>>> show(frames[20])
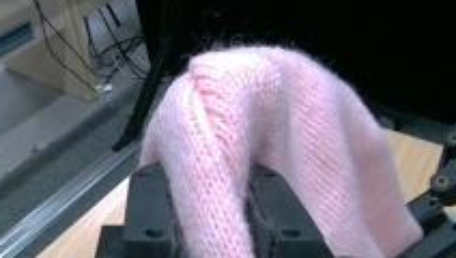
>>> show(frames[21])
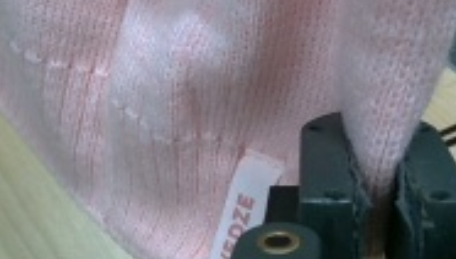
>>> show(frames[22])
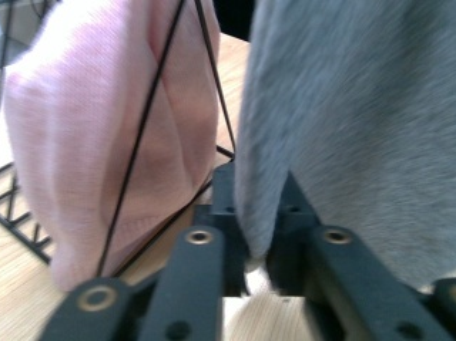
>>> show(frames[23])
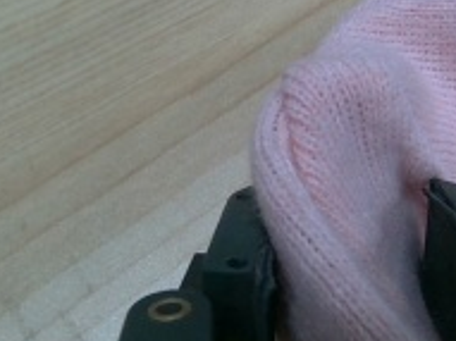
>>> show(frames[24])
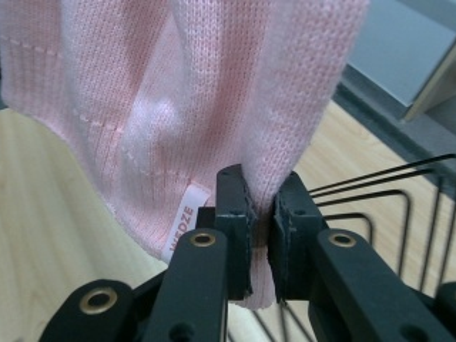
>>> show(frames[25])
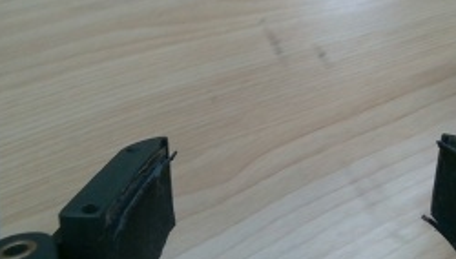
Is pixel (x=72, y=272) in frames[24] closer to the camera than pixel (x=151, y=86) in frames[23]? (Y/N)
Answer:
N
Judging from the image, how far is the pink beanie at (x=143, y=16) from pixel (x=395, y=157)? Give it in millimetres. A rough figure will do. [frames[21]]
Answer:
78
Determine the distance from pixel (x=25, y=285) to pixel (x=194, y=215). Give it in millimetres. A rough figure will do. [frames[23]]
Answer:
43
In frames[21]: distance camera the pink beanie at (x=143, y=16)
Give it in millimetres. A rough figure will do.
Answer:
138
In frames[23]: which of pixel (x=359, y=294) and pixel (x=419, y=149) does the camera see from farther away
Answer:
pixel (x=419, y=149)
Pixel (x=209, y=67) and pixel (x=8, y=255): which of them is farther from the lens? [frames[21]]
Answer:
pixel (x=8, y=255)
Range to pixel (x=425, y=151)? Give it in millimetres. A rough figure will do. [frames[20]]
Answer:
637
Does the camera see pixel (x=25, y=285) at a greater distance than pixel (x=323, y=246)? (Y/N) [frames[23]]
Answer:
Y
